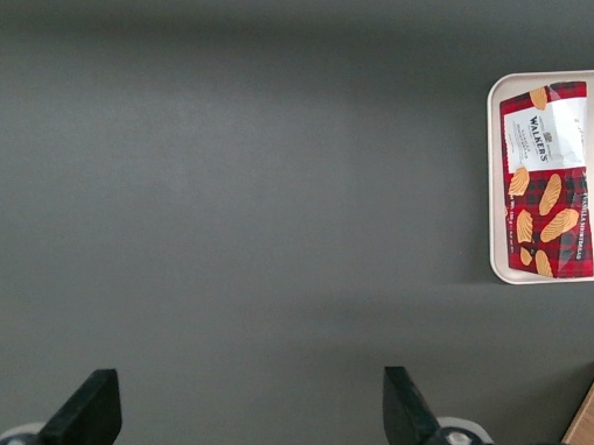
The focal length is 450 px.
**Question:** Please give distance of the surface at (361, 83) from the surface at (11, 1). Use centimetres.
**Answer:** 45.6 cm

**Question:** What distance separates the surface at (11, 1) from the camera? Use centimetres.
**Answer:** 56.0 cm

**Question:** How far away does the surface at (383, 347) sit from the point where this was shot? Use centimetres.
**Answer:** 59.6 cm

